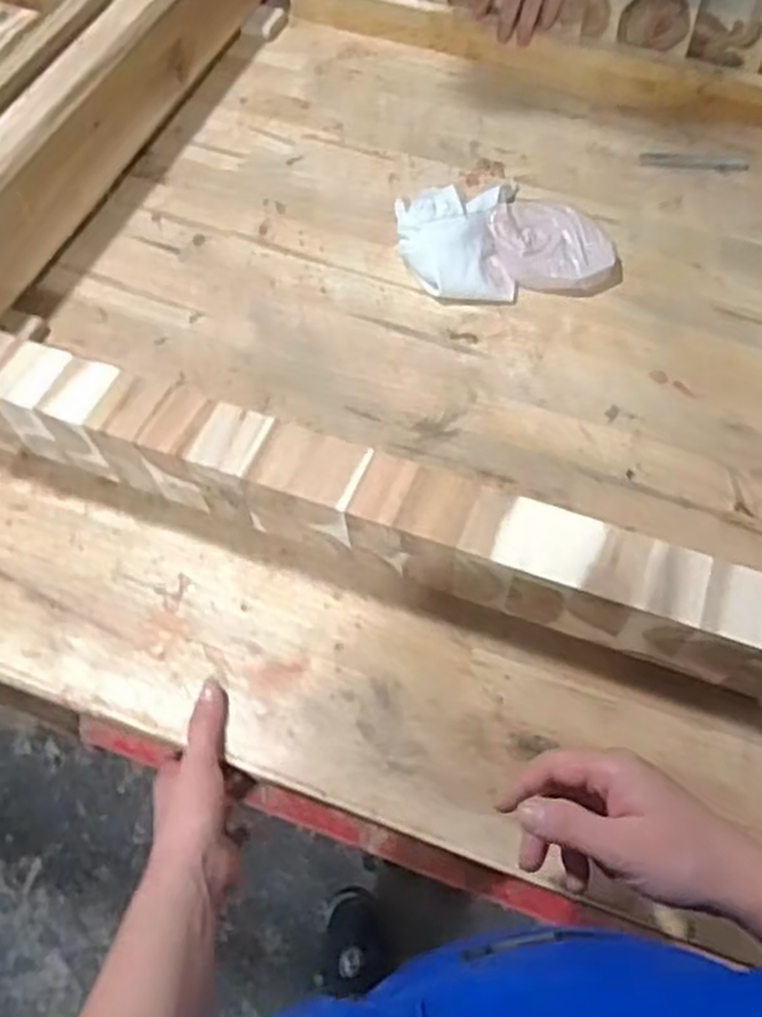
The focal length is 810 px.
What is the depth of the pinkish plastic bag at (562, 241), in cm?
77.5
